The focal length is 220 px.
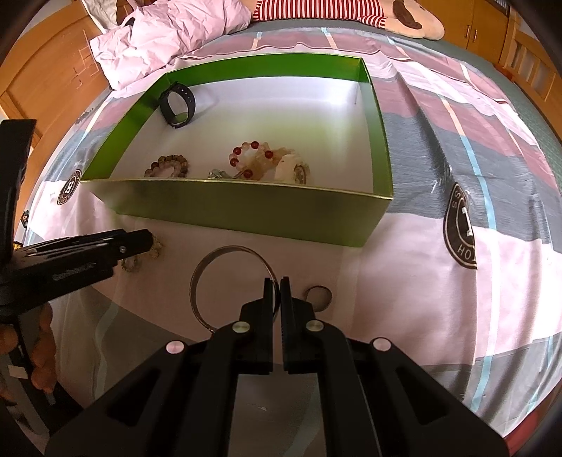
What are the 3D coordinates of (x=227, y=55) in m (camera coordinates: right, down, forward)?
(-0.119, -0.424, 0.389)

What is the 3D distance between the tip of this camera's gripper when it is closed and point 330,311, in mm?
48

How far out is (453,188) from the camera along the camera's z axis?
14.8cm

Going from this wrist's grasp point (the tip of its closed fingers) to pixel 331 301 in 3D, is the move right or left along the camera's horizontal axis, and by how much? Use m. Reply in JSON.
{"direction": "right", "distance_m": 0.039}

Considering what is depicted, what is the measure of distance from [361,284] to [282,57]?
258 millimetres

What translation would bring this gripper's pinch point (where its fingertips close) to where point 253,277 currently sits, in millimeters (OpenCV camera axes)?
(-20, 0, 36)

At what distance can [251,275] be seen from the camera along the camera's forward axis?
6.53 inches

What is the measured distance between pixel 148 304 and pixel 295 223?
0.486 ft

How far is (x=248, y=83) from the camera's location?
0.783 ft

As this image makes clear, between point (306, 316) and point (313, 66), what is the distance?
26.2 cm

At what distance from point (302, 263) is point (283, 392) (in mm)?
101

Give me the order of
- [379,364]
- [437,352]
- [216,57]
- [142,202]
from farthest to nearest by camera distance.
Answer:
[216,57] > [142,202] > [437,352] > [379,364]

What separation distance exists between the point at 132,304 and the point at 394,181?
280mm

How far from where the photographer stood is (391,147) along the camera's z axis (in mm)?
204

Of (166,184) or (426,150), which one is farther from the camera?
(426,150)

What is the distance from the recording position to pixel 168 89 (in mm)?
208

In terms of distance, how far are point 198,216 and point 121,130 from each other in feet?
0.545

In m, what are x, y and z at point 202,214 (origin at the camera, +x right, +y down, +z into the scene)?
(-0.059, -0.012, 0.163)

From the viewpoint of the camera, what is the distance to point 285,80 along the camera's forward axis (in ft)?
0.748

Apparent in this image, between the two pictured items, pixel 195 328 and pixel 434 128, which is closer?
pixel 195 328

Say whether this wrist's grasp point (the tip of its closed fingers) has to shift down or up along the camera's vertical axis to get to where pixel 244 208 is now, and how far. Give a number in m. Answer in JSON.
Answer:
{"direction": "up", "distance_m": 0.050}

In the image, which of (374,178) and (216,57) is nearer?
(374,178)

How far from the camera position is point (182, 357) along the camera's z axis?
60 millimetres

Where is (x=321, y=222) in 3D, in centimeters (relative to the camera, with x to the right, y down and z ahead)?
(2.9, -0.5, 13.8)

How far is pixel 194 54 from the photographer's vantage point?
16.98 inches

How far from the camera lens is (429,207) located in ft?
0.553

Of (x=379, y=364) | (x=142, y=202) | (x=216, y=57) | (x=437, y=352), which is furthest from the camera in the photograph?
(x=216, y=57)
